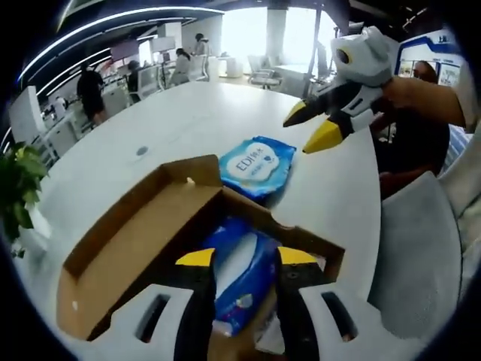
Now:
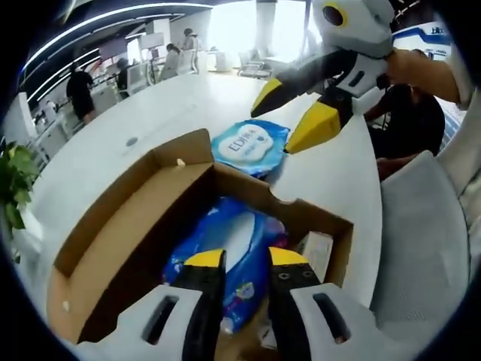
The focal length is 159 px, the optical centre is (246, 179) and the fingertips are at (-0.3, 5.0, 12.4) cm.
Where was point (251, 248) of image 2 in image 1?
[251, 266]
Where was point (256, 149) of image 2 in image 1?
[262, 169]
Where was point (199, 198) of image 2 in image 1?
[207, 219]
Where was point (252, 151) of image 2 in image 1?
[259, 171]
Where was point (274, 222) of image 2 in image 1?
[274, 243]
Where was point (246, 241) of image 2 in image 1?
[247, 259]
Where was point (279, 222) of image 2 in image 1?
[279, 243]
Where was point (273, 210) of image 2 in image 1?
[274, 232]
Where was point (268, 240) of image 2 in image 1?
[268, 258]
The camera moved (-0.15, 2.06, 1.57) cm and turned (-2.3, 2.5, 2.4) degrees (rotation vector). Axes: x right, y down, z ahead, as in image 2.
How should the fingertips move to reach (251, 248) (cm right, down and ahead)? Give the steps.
Same point in image 1: (251, 266)
Lens distortion: too large to triangulate
Depth ~ 13.0 cm
Right of the camera ~ 0.4 cm
Down from the camera ~ 6.0 cm
Offset = (right, down, depth) - fingertips = (0.4, 6.0, 13.0) - (-0.3, 5.0, 12.4) = (0.7, 1.0, 0.6) cm
Between the fingers? maybe
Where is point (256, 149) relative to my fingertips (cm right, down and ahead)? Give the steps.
Same point in image 1: (262, 169)
Lens distortion: small
Without the rotation = (262, 169) rotated by (2.3, -2.5, -2.4) degrees = (254, 162)
Shift in y = 162 - 149 = 13 px
Pixels from centre = 162 - 179 = -17 px
Depth = (focal length * move down - pixels from centre * move ahead) / shift = (159 * 2.06 - (-17) * 1.57) / 13 = (327.54 - (-26.69)) / 13 = 354.23 / 13 = 27.2 cm
Right of the camera = (x - centre x) * depth / focal length = (256 - 246) * 27.2 / 159 = 1.7 cm
Down from the camera = (y - centre y) * depth / focal length = (149 - 179) * 27.2 / 159 = -5.1 cm
Offset = (right, down, depth) - fingertips = (1.7, -5.1, 27.2) - (-0.3, 5.0, 12.4) = (2.0, -10.1, 14.8) cm
Between the fingers? no
